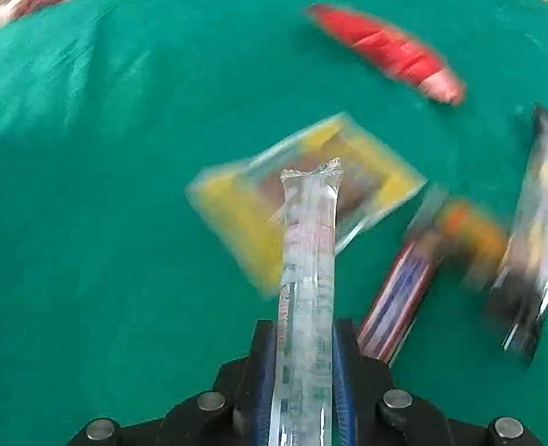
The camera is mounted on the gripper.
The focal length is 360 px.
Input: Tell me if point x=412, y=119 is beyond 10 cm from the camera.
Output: Yes
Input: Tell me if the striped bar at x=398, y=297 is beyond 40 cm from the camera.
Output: No
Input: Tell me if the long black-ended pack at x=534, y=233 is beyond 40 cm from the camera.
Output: No
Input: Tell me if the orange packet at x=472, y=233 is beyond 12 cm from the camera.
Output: Yes
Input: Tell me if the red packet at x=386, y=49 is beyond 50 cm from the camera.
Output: No
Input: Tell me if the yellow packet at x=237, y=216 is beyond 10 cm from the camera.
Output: Yes
